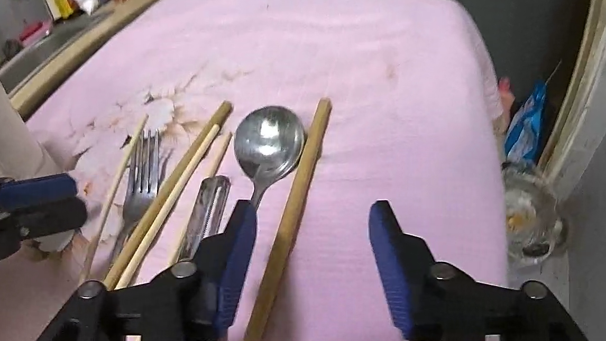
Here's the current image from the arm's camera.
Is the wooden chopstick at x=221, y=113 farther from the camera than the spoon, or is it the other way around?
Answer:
The wooden chopstick is the farther one.
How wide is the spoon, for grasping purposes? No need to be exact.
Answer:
That'd be about 4 cm.
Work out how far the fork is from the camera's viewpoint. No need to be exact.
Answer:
I'd say 19 cm.
